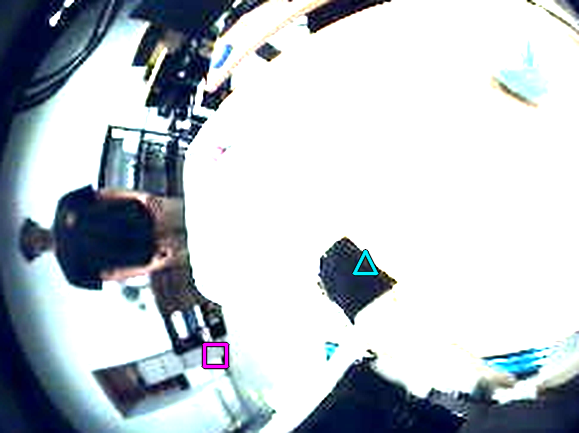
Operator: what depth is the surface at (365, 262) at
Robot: 5.8 in.
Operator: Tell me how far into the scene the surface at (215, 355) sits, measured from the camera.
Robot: 86.6 in, roughly.
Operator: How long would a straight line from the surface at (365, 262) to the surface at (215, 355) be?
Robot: Just about 124.3 in.
